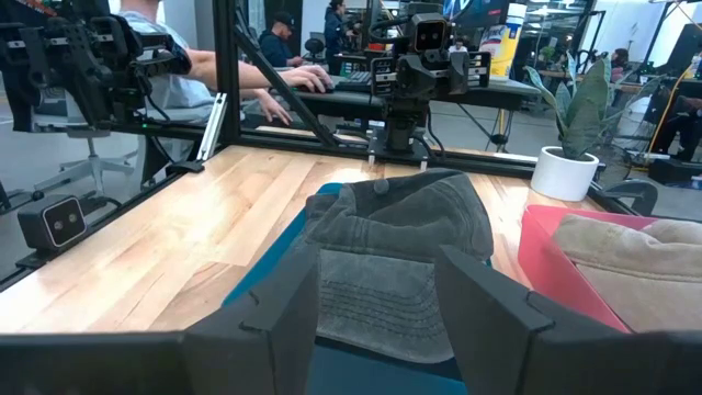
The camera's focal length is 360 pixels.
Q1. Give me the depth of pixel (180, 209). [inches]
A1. approximately 19.2 inches

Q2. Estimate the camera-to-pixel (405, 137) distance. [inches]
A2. approximately 28.4 inches

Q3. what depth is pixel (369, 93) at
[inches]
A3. approximately 43.4 inches

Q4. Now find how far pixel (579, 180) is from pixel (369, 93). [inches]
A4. approximately 26.1 inches

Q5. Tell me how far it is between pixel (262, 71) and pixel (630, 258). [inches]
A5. approximately 25.2 inches

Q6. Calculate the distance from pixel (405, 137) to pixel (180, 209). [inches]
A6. approximately 17.3 inches

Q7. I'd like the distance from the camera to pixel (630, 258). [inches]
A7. approximately 12.9 inches

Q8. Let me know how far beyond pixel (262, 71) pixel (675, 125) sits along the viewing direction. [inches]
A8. approximately 107.2 inches

